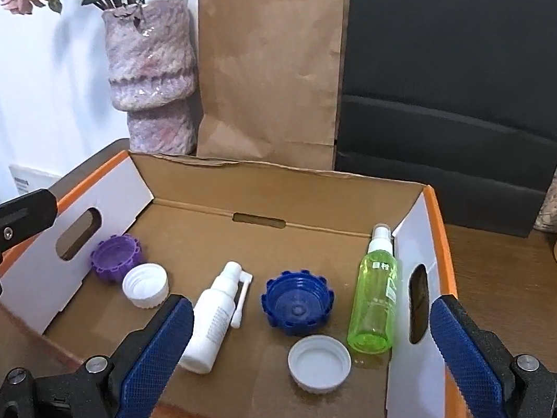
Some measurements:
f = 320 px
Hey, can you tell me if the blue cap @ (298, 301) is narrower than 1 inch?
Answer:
no
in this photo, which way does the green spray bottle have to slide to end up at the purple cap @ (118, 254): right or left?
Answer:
left
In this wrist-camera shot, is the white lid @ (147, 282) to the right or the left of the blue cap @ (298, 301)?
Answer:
left
